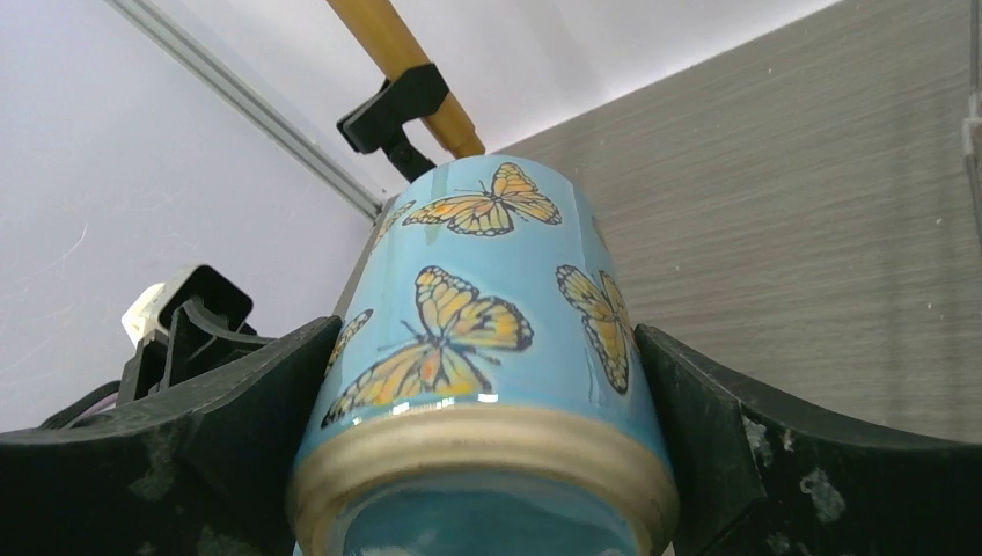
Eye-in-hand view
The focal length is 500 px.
[request] Hey, is the hand aimed at the orange butterfly @ (475, 213) to within about 2 centimetres? Yes or no?
[reply] No.
[request] Looking down the gripper's axis, how far ahead of the tips is the orange butterfly @ (475, 213)?
[reply] Around 1.2 centimetres to go.
